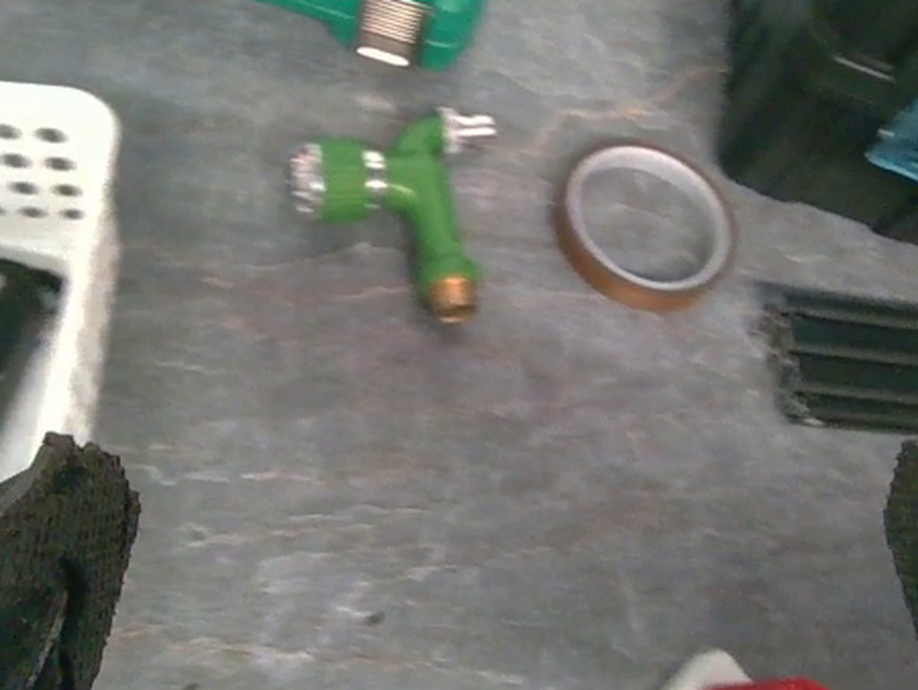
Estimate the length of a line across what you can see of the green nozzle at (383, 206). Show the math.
True size ≈ 7.1 cm
Opposite edges: (292, 196), (456, 215)
Size in the image = √((456 - 292)² + (215 - 196)²) = 165 px
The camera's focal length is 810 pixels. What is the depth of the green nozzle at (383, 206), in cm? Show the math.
Depth = focal length × true size / size in the image = 810 × 7.1 / 165 = 34.9 cm
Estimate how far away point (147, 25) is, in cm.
39.3
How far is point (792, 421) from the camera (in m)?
0.377
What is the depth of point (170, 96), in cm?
37.6
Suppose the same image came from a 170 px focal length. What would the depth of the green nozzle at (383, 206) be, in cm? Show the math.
Depth = focal length × true size / size in the image = 170 × 7.1 / 165 = 7.3 cm
